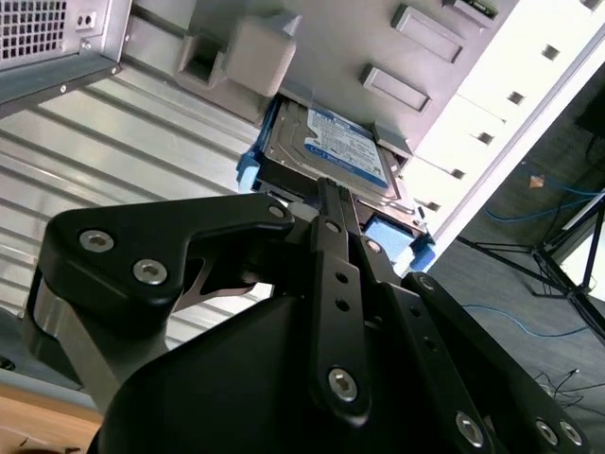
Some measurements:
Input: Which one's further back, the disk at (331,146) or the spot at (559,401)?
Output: the spot at (559,401)
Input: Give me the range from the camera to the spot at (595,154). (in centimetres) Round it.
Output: 118cm
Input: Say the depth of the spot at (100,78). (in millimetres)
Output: 289mm
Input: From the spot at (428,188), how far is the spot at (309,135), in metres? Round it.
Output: 0.17m
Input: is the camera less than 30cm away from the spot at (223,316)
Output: nope
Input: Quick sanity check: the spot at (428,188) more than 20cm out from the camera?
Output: yep
